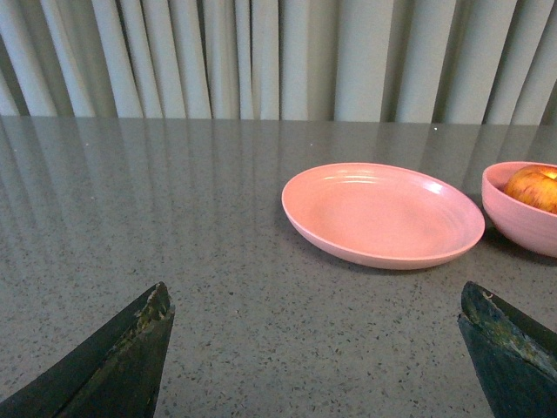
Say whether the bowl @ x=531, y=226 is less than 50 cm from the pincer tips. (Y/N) Y.
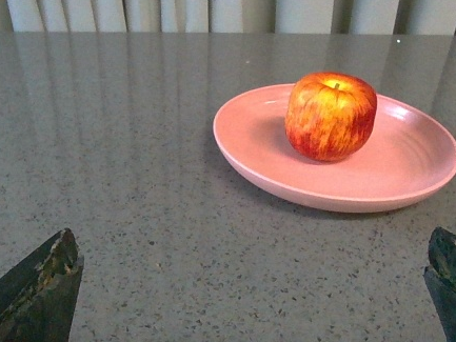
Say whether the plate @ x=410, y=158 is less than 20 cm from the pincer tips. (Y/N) N.
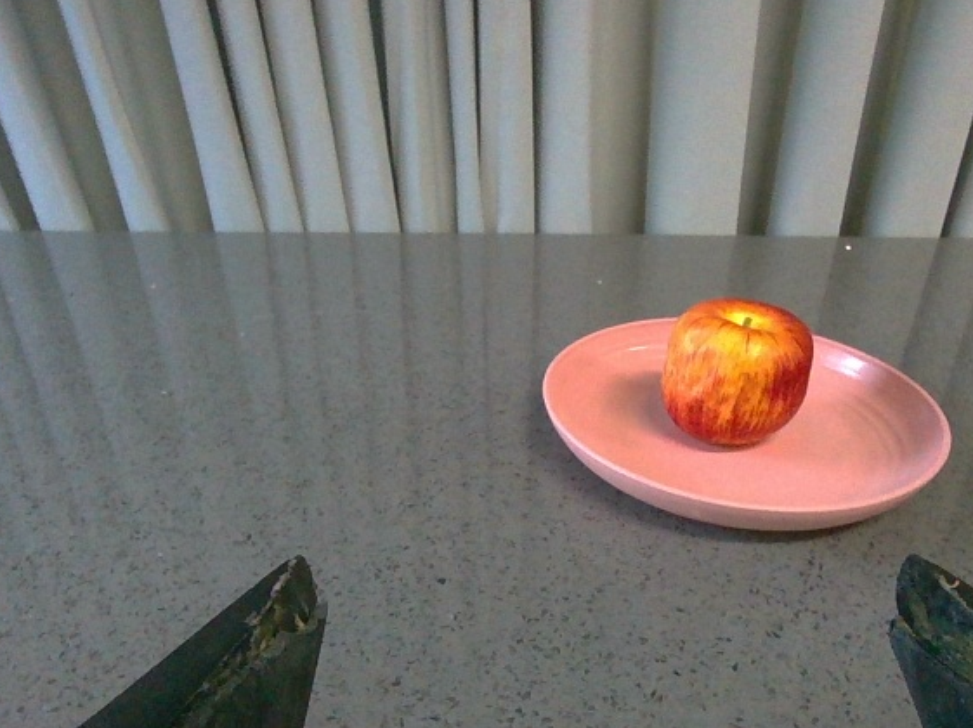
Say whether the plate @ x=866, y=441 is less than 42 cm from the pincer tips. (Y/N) Y.
